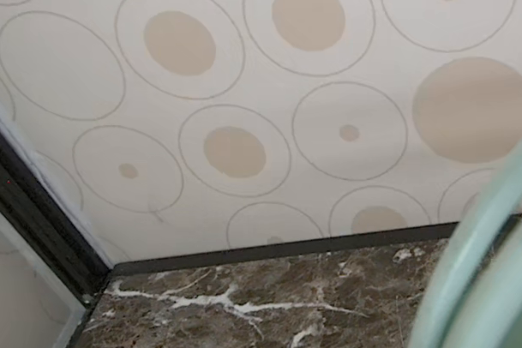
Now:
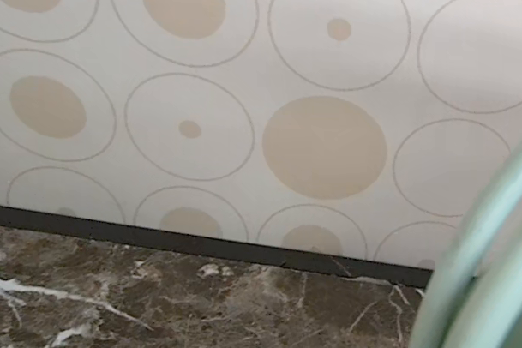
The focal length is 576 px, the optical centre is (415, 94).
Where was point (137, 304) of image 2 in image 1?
[350, 298]
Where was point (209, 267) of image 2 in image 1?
[402, 252]
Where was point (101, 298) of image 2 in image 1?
[319, 300]
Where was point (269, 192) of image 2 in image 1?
[436, 170]
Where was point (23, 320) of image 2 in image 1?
[264, 332]
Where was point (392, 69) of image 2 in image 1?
[510, 9]
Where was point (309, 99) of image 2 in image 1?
[443, 68]
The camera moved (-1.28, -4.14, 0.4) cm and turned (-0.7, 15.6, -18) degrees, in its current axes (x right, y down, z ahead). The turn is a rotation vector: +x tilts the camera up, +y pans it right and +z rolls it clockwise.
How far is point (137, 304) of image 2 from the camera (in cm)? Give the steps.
Same point in image 1: (350, 298)
Lens distortion: small, but non-square pixels can throw off triangulation
Depth by eye ≈ 45.3 cm
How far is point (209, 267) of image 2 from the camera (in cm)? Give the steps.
Same point in image 1: (402, 252)
Lens distortion: small, but non-square pixels can throw off triangulation
Depth by eye ≈ 48.9 cm
